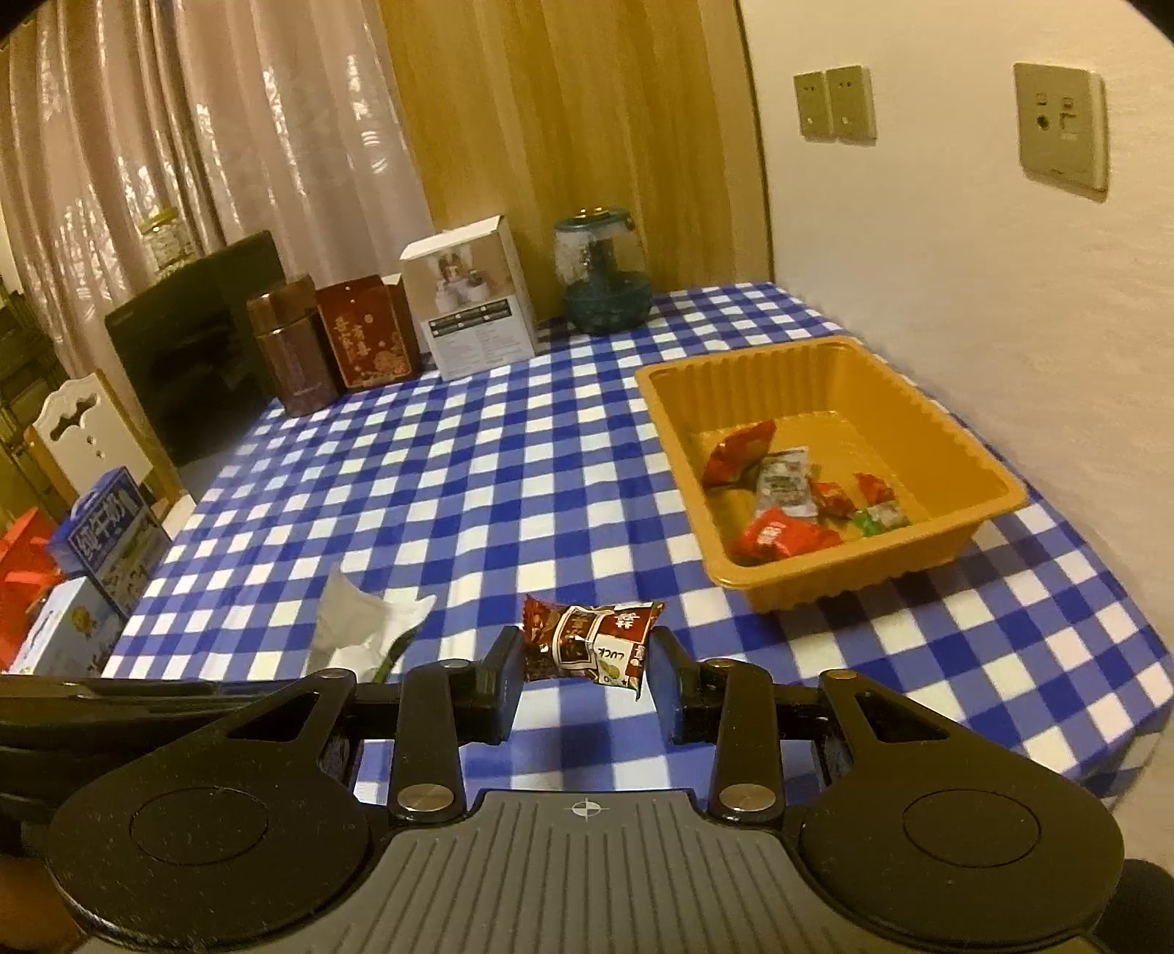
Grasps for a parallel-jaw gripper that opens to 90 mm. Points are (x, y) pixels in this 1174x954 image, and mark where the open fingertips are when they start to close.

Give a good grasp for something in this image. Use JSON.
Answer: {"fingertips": [[640, 472], [701, 461]]}

